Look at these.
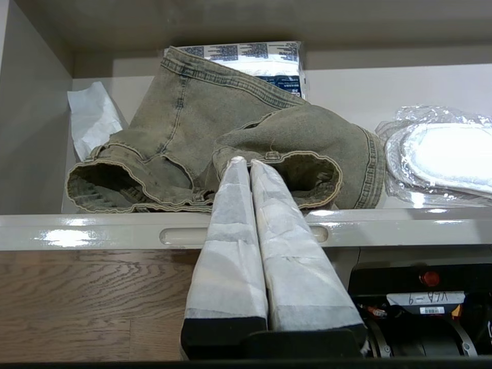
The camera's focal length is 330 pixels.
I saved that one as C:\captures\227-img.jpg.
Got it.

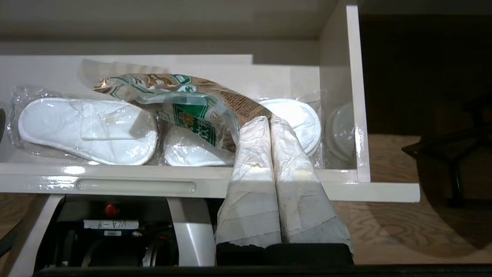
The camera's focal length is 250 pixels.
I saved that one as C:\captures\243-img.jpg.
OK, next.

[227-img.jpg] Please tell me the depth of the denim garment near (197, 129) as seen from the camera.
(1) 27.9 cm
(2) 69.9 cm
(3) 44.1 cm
3
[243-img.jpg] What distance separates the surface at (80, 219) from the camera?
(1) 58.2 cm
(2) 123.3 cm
1
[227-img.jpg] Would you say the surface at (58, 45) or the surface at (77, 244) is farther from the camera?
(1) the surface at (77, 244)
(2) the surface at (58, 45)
2
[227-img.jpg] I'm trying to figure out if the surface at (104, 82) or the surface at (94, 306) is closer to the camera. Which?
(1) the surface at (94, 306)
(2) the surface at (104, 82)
2
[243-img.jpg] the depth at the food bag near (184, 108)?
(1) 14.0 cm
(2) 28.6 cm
2
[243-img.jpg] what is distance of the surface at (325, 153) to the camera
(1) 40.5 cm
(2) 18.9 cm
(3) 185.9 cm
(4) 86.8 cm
1
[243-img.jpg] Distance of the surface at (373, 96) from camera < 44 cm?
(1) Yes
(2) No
2
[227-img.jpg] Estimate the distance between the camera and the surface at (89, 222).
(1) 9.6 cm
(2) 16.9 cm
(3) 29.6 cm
3
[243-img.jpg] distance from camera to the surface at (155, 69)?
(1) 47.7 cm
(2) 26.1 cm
1
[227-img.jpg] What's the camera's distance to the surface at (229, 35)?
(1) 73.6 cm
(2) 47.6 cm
2
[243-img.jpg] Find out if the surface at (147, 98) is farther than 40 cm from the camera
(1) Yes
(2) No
2
